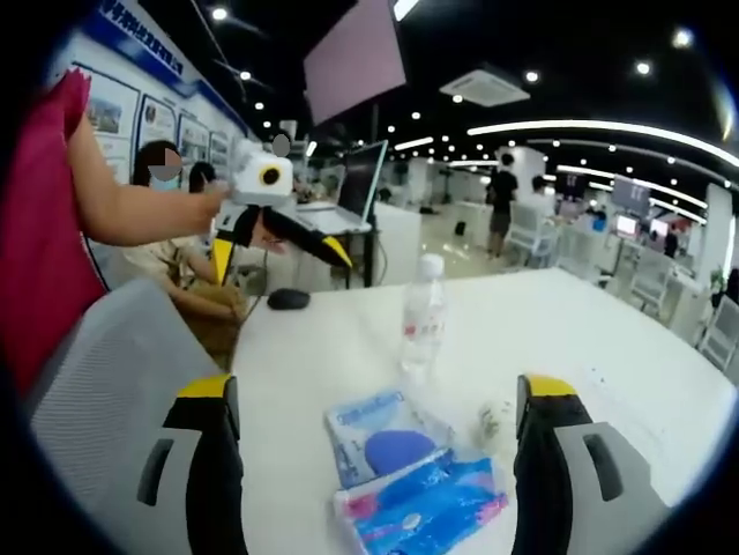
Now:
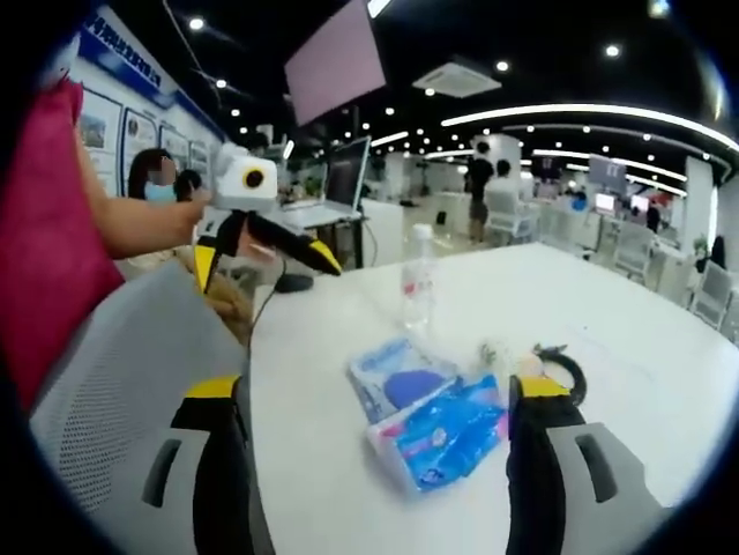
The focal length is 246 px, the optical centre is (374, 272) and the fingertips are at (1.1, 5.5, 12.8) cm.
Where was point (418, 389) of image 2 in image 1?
[403, 454]
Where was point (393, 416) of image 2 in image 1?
[368, 484]
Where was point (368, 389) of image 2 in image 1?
[346, 447]
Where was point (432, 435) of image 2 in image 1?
[403, 520]
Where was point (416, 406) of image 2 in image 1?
[397, 475]
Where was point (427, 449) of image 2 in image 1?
[395, 532]
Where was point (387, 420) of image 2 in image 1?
[361, 487]
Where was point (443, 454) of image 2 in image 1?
[415, 534]
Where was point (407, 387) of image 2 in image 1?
[390, 451]
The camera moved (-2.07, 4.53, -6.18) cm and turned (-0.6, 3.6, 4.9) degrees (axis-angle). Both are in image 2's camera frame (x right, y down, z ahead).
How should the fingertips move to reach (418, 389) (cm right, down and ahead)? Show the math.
In image 1: (403, 454)
Lens distortion: too large to triangulate
Depth ≈ 27.5 cm
Right of the camera ≈ 5.4 cm
Down from the camera ≈ 14.4 cm
From the fingertips = (right, down, depth) - fingertips = (5.4, 14.4, 27.5) - (1.1, 5.5, 12.8) = (4.3, 8.9, 14.7) cm
Between the fingers? no
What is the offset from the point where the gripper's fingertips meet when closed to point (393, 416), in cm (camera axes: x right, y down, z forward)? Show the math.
In image 1: (368, 484)
Lens distortion: too large to triangulate
Depth ≈ 23.1 cm
Right of the camera ≈ 2.0 cm
Down from the camera ≈ 15.5 cm
From the fingertips = (right, down, depth) - fingertips = (2.0, 15.5, 23.1) - (1.1, 5.5, 12.8) = (0.9, 10.0, 10.3) cm
Between the fingers? no
